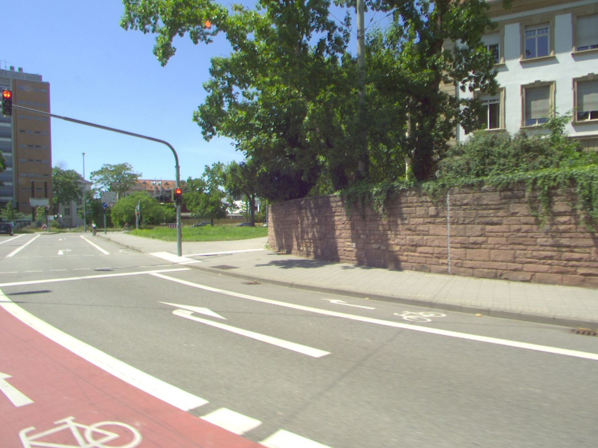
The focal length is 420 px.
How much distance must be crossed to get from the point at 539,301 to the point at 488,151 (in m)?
4.44

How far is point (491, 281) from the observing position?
9.90 meters

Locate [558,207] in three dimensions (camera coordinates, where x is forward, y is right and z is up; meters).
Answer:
(8.93, 5.72, 0.35)

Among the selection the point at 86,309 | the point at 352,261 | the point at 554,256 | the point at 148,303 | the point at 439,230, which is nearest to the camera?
the point at 86,309

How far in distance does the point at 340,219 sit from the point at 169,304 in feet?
25.2

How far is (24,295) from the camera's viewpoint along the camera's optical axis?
948 cm

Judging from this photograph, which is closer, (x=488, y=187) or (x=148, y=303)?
(x=148, y=303)

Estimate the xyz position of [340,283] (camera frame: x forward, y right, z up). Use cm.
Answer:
(1049, 105, -144)

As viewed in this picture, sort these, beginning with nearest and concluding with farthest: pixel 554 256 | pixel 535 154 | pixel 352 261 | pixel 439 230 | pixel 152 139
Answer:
pixel 554 256, pixel 535 154, pixel 439 230, pixel 352 261, pixel 152 139

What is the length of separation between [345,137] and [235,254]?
7.96 m

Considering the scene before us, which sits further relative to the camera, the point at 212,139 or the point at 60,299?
the point at 212,139

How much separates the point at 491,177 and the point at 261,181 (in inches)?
435

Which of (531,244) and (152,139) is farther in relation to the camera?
(152,139)

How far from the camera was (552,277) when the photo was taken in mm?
9061

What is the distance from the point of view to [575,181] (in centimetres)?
871

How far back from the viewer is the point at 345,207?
1438 cm

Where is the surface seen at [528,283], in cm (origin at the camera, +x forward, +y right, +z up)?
(938, 531, -132)

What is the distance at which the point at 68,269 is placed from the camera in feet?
47.8

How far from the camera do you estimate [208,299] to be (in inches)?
351

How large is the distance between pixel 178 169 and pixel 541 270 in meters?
16.1

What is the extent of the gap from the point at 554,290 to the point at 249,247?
57.1 feet

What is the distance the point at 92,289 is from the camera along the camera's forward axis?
10.2m

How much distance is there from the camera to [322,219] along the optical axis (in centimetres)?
1571
